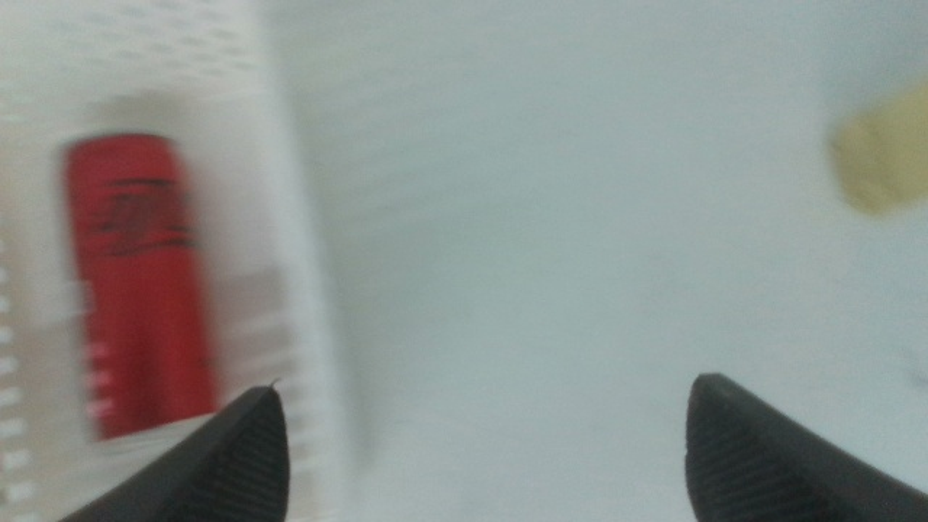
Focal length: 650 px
Input: Can u tell how long the can at [138, 283] is
[a] 251 mm
[b] 142 mm
Output: [b] 142 mm
Input: Tell me how far into the scene the can at [138, 283] sits, measured from the camera.
[a] 208 mm
[b] 466 mm
[c] 698 mm
[d] 311 mm
Output: [d] 311 mm
